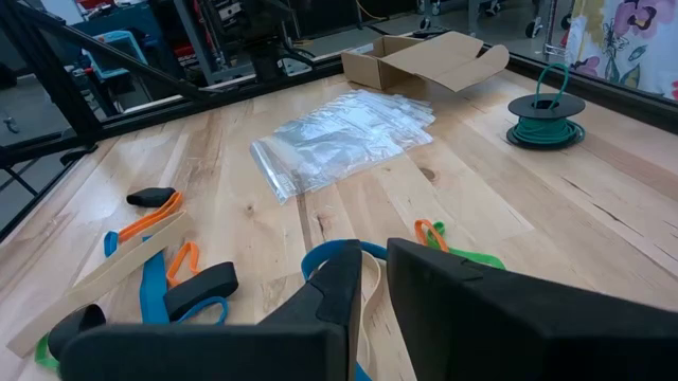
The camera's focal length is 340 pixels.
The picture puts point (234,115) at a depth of 24 in.
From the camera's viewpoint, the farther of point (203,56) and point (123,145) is point (203,56).
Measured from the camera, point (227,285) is 10 in away.
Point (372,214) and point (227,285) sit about 5 in from each other.
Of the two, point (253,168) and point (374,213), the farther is point (253,168).
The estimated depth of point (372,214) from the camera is 12 in.
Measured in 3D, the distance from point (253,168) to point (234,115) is 9 in.
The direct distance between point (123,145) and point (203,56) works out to 88 in.
